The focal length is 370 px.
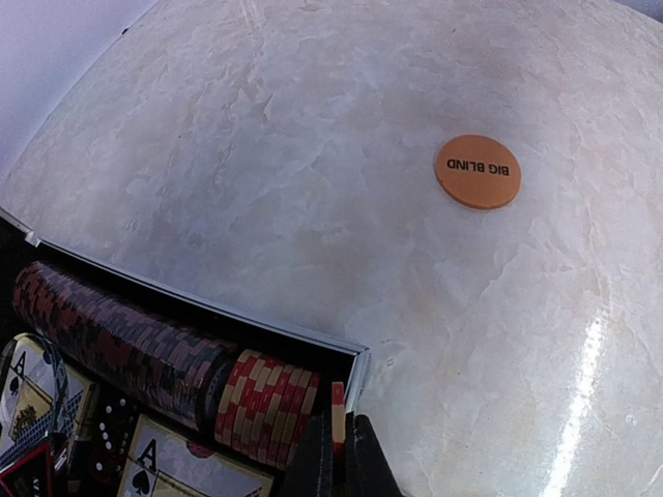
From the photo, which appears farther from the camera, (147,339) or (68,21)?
(68,21)

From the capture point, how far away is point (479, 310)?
0.157 meters

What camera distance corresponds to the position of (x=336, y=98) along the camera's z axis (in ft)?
0.735

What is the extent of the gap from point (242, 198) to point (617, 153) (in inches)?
9.34

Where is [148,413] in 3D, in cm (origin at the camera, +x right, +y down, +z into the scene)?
(-7.8, 7.0, 13.1)

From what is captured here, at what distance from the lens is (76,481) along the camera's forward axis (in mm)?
123

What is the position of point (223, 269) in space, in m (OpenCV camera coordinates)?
(-0.057, 0.011, 0.183)

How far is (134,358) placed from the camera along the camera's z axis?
12.2 centimetres

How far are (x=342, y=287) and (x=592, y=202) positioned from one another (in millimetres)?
149

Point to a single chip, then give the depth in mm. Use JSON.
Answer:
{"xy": [338, 406], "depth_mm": 87}

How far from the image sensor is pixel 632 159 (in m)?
0.177

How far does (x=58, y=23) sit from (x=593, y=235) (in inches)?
20.41

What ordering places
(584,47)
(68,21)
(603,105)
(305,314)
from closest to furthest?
(305,314) < (603,105) < (584,47) < (68,21)

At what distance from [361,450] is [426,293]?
0.333ft

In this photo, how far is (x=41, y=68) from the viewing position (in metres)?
0.277

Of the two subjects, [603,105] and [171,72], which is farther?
[171,72]

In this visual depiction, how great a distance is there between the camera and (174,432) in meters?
0.126

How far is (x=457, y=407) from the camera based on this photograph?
140 mm
